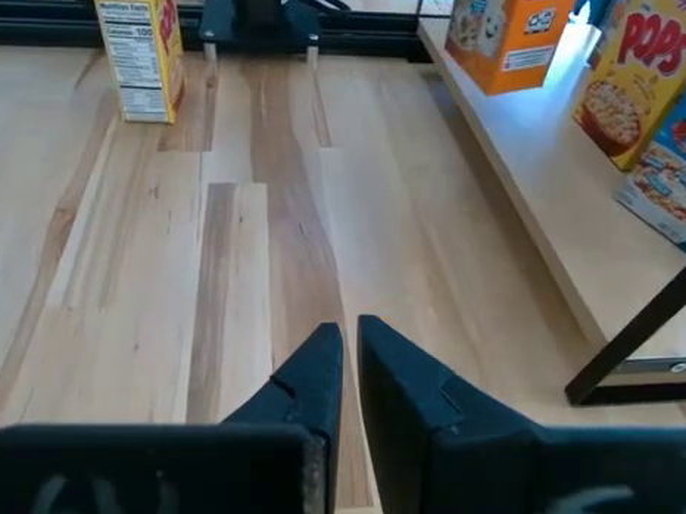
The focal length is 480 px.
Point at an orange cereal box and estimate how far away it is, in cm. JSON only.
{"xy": [508, 18], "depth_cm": 32.8}
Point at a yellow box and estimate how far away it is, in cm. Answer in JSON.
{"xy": [677, 16], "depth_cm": 28.0}
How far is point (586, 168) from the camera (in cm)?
33.2
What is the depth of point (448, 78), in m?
0.424
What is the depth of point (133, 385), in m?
0.249
